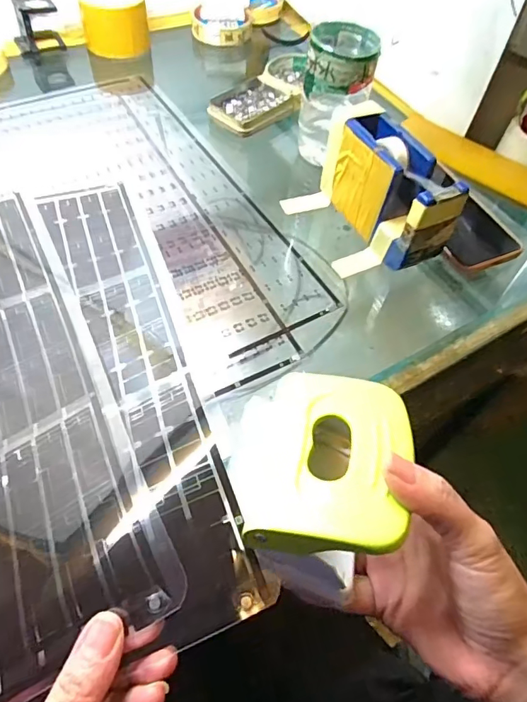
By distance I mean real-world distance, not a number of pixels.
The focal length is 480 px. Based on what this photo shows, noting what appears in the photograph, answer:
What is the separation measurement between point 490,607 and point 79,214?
1.375ft

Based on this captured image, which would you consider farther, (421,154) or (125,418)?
(421,154)

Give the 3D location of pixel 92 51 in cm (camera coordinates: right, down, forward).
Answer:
(-22.1, -38.6, 61.2)

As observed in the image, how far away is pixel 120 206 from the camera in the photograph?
440 mm

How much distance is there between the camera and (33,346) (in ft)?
1.103

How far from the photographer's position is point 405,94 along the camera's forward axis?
595 millimetres

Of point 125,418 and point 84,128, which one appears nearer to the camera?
point 125,418

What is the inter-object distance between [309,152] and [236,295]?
8.63 inches

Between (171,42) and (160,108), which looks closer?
(160,108)

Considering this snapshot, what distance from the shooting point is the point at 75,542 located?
232mm

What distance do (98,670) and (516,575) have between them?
0.185 m

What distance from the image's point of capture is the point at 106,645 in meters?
0.198

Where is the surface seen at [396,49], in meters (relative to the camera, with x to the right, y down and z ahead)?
(0.162, -0.367, 0.578)

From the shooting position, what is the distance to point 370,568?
266mm

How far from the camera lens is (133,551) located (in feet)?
0.737

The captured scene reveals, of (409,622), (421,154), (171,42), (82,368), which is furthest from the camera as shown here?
(171,42)

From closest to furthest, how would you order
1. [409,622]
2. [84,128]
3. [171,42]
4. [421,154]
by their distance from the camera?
1. [409,622]
2. [421,154]
3. [84,128]
4. [171,42]

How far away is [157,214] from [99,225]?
0.171 feet

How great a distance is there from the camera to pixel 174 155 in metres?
0.490

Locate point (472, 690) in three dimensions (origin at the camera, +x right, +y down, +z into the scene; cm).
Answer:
(9.6, 15.6, 21.9)

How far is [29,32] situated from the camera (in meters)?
0.592

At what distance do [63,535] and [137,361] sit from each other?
4.49 inches

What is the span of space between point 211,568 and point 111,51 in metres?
0.637
